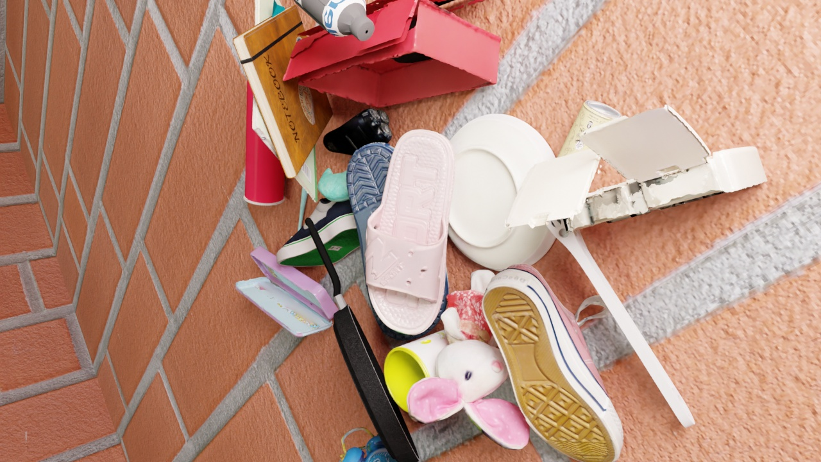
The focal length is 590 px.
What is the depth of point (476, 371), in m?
0.622
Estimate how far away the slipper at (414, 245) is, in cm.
66.8
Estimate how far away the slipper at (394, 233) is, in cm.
75.1
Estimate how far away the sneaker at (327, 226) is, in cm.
89.7
